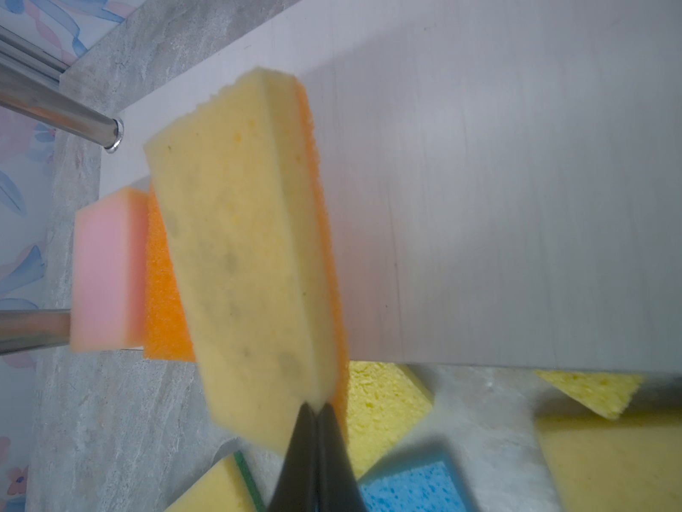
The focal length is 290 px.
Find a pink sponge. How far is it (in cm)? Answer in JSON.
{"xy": [112, 222], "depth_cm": 20.1}
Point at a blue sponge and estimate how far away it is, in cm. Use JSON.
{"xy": [425, 487], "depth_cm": 16.5}
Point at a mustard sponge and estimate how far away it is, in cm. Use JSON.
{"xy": [604, 391], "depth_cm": 13.7}
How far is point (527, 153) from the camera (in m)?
0.12
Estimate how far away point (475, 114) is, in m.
0.13
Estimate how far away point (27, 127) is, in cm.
49.2
